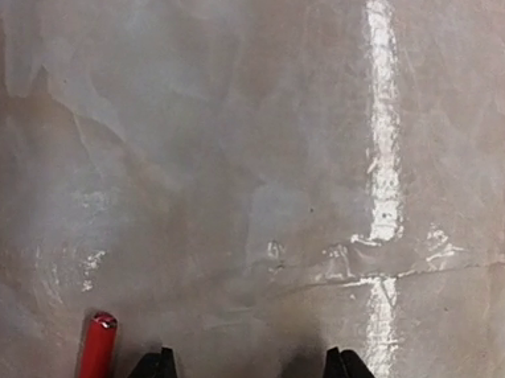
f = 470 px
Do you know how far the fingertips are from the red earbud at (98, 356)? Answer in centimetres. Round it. 3 cm.
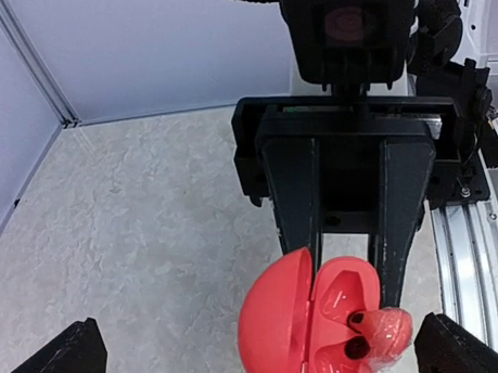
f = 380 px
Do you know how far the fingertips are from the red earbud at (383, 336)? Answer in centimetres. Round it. 3 cm.
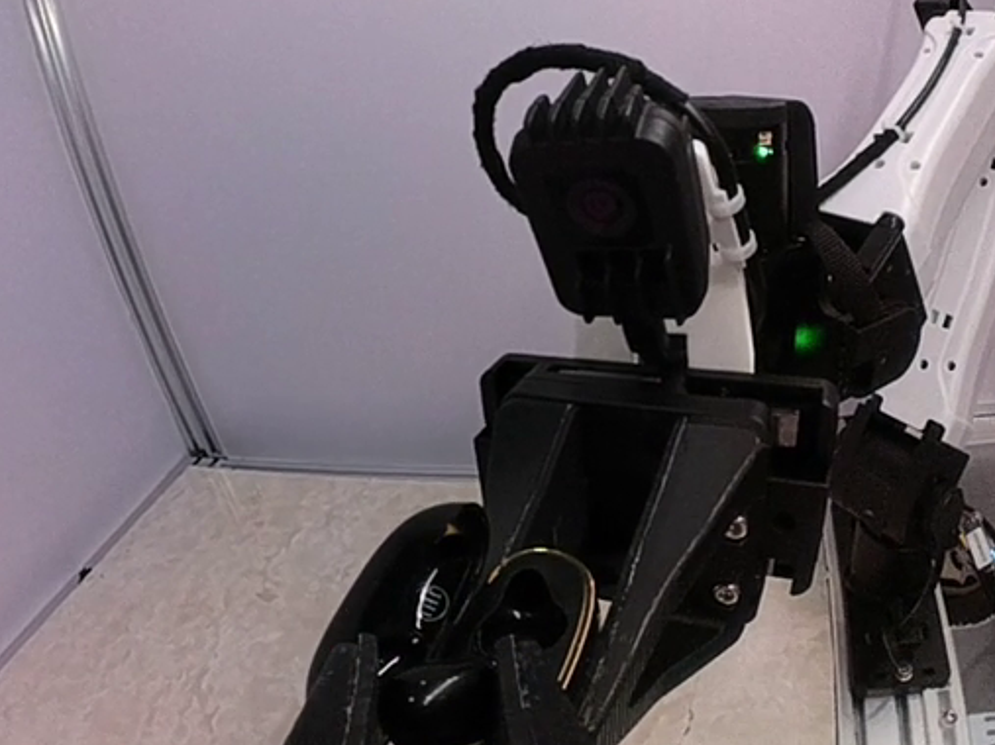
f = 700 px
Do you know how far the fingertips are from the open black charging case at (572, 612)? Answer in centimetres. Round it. 3 cm.
